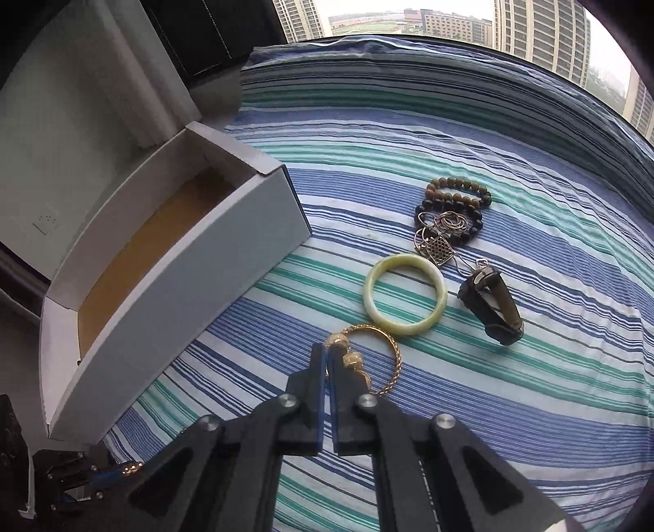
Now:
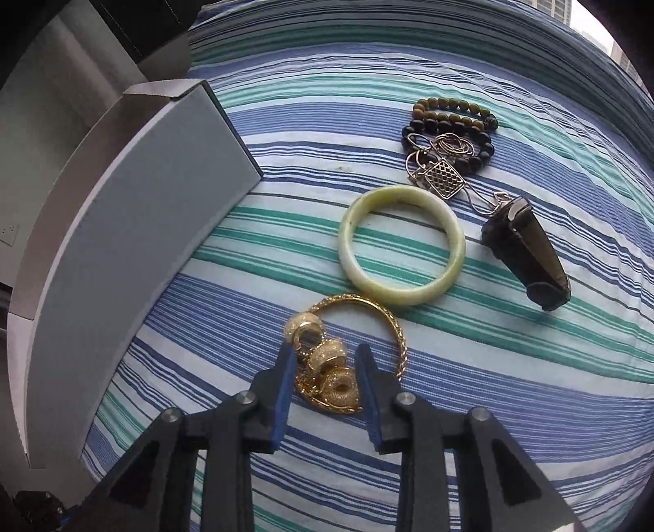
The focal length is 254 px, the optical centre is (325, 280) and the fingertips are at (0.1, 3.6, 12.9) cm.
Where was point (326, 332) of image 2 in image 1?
[351, 347]
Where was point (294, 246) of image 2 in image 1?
[333, 289]
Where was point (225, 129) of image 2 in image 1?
[293, 200]
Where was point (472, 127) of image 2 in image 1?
[469, 206]
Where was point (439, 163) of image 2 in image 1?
[437, 239]
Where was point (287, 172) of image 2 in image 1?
[330, 233]
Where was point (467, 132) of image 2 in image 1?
[465, 209]
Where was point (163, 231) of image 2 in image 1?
[237, 265]
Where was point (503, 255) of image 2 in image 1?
[471, 305]
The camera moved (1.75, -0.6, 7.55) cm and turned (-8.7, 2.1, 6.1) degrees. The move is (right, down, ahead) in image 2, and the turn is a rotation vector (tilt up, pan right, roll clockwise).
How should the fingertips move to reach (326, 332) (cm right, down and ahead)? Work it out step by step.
Match in image 1: (351, 347)
Lens distortion: too large to triangulate
Depth by eye ~ 14.0 cm
Right of the camera = (x - centre x) * depth / focal length = (326 - 325) * 14.0 / 254 = 0.1 cm
Down from the camera = (y - centre y) * depth / focal length = (332 - 280) * 14.0 / 254 = 2.9 cm
From the fingertips = (right, down, depth) - fingertips = (0.1, 2.9, 14.0) - (0.1, 3.6, 12.9) = (0.0, -0.7, 1.1) cm
Would the fingertips close on that exact spot? maybe
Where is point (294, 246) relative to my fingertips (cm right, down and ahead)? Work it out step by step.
Match in image 1: (333, 289)
Lens distortion: small
Without the rotation = (333, 289) rotated by (8.7, -2.1, -6.1) degrees = (323, 250)
Parallax in x = 323 - 294 = 29 px
Pixels from centre = 323 - 325 = -2 px
Depth = (focal length * move right - pixels from centre * move ahead) / parallax = (254 * 1.75 - (-2) * 7.55) / 29 = (444.5 - (-15.1)) / 29 = 459.6 / 29 = 15.8 cm
Right of the camera = (x - centre x) * depth / focal length = (294 - 325) * 15.8 / 254 = -1.9 cm
Down from the camera = (y - centre y) * depth / focal length = (246 - 280) * 15.8 / 254 = -2.1 cm
From the fingertips = (right, down, depth) - fingertips = (-1.9, -2.1, 15.8) - (0.1, 3.6, 12.9) = (-2.0, -5.7, 2.9) cm
Would the fingertips close on that exact spot? no
